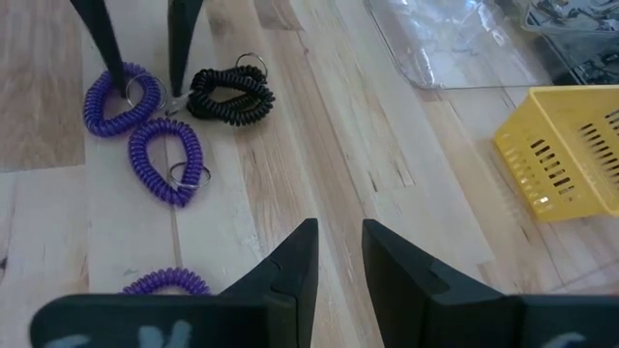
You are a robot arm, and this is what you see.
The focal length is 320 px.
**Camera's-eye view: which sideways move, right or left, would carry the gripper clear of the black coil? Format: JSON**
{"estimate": "right"}

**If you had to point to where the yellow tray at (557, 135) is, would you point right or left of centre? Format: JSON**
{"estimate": "right"}

